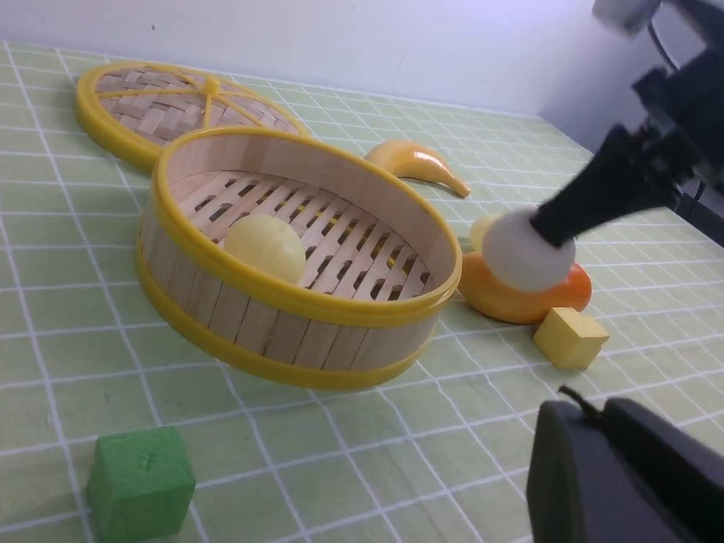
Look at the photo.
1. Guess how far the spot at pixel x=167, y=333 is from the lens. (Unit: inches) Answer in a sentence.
The distance from the camera to the spot at pixel x=167, y=333 is 15.8 inches.
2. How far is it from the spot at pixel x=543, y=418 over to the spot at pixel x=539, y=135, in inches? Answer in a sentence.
Taking depth into account, the spot at pixel x=543, y=418 and the spot at pixel x=539, y=135 are 39.8 inches apart.
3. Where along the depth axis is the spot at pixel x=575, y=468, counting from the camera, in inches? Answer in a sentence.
Seen from the camera, the spot at pixel x=575, y=468 lies at a depth of 3.8 inches.
